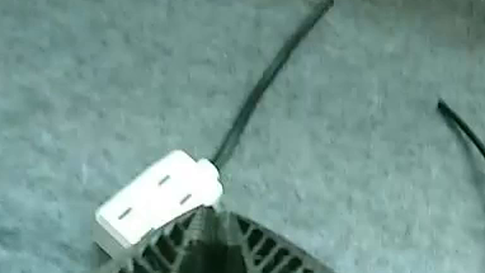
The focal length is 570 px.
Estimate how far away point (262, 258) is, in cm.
10.7
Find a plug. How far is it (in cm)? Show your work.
Position in the image: (178, 184)
Edge pixels: (94, 230), (214, 167)
Span in pixels = sqrt((214 - 94)^2 + (230 - 167)^2) = 136 px
Actual span ≈ 5.7 cm
Distance = focal length * actual span / span in pixels = 570 * 5.7 / 136 = 23.9 cm
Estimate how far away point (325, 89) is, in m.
0.31
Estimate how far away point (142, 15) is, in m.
0.31
